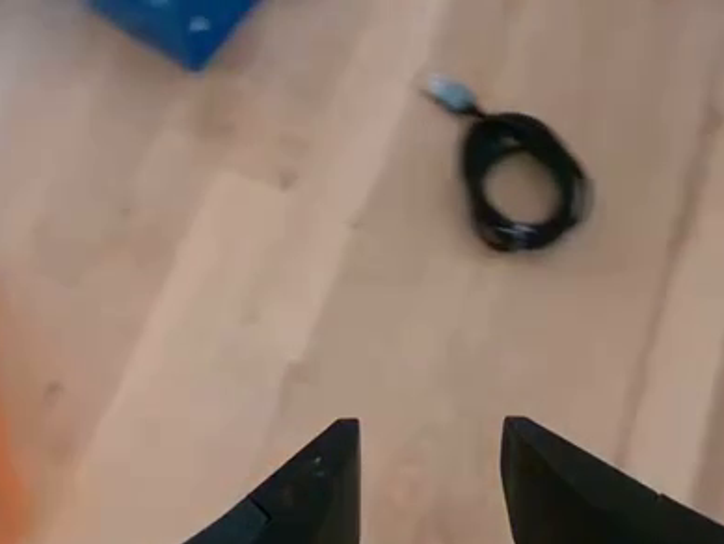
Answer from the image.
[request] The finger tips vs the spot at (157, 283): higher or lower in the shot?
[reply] In the shot, the finger tips appear lower than the spot at (157, 283).
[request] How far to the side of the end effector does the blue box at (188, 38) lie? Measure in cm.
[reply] That's 12.3 cm to the left.
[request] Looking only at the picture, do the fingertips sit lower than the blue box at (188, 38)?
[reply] Yes.
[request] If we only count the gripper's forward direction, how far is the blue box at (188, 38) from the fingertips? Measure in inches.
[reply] Estimated 12.0 in.
